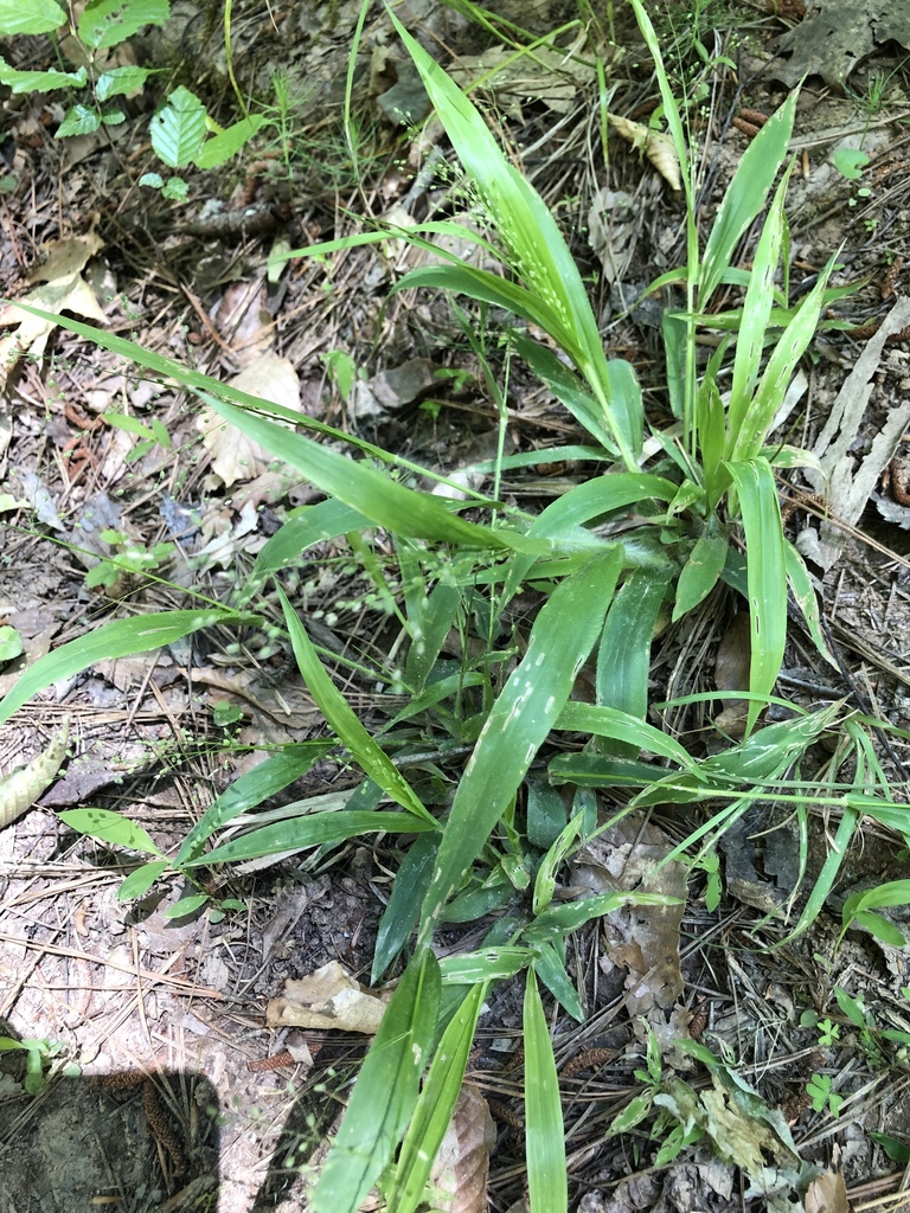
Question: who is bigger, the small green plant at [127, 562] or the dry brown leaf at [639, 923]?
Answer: In the comparison of the small green plant at [127, 562] and the dry brown leaf at [639, 923], the larger is the dry brown leaf.

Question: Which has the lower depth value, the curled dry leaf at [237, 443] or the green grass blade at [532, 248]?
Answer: Between the green grass blade at [532, 248] and the curled dry leaf at [237, 443], the nearer to the camera turns out to be the green grass blade.

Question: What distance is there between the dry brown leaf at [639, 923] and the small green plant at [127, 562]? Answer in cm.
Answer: The distance separating the dry brown leaf at [639, 923] and the small green plant at [127, 562] is roughly 21.6 centimeters.

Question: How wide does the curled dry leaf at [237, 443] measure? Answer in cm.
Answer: The real width of the curled dry leaf at [237, 443] is roughly 3.5 centimeters.

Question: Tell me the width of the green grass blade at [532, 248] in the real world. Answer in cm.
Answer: A grasp on the green grass blade at [532, 248] requires a jaw opening of about 1.8 centimeters.

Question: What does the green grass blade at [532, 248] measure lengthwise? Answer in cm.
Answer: Measured along its longest side, the green grass blade at [532, 248] is about 15.9 centimeters.

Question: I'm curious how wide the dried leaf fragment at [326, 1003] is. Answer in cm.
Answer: A grasp on the dried leaf fragment at [326, 1003] requires a jaw opening of about 2.0 centimeters.

